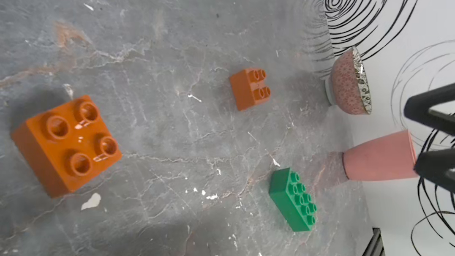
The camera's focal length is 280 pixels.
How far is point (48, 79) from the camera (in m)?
0.14
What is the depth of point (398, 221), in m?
0.64
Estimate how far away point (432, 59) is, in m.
0.57
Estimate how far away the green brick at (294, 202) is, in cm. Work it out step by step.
Actual size: about 7.0 cm
Edge pixels: (275, 171), (310, 229)
Size in the image = sqrt((310 - 275)^2 + (229 - 171)^2) = 68 px
Distance = focal length * actual size / size in the image = 280 * 7.0 / 68 = 28.8 cm
